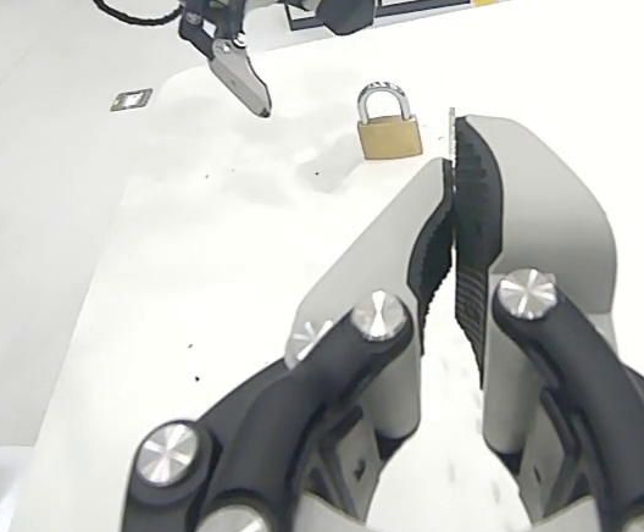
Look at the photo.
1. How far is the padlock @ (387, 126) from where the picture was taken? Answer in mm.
Approx. 421 mm
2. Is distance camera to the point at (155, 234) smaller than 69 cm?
Yes
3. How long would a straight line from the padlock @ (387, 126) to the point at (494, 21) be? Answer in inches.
Approx. 9.2 in
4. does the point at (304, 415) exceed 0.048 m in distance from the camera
Yes
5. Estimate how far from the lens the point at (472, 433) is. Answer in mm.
Approx. 276 mm
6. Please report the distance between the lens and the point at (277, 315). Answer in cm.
Approx. 36.2 cm
